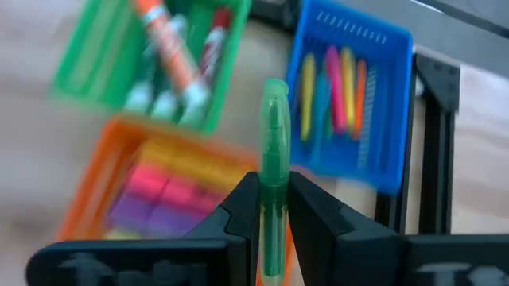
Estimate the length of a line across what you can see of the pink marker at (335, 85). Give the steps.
Physical size ≈ 9.0 cm
Edge pixels: (331, 46), (341, 131)
Apparent size = √((341 − 331)² + (131 − 46)²) = 86 px
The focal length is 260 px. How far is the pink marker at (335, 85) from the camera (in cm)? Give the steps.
Distance from the camera = focal length × physical size ÷ apparent size = 260 × 9.0 ÷ 86 = 27.2 cm
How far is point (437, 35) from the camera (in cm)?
131.3
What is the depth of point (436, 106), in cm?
29.3
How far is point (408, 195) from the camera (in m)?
0.274
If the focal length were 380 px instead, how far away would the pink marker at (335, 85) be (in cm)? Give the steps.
Distance from the camera = focal length × physical size ÷ apparent size = 380 × 9.0 ÷ 86 = 39.8 cm
